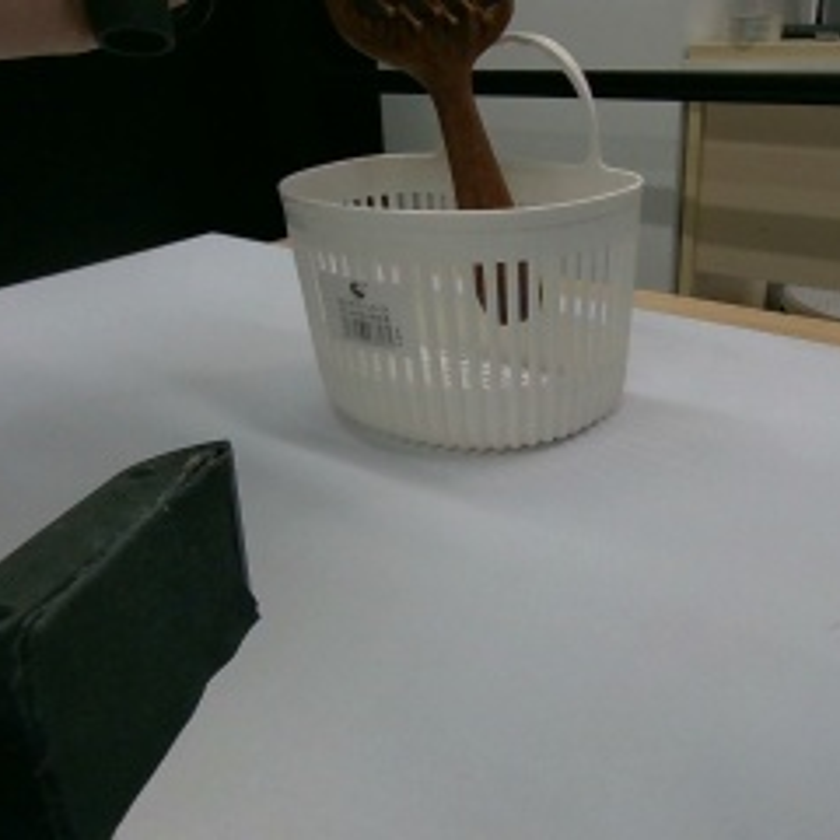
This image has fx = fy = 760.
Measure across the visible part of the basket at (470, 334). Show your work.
True size ~ 15.7 cm
Opposite edges: (319, 359), (643, 178)
Size in the image = sqrt((643 - 319)**2 + (359 - 178)**2) = 371 px
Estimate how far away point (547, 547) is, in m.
0.259
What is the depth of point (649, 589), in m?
0.238
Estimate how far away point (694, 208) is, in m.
1.497
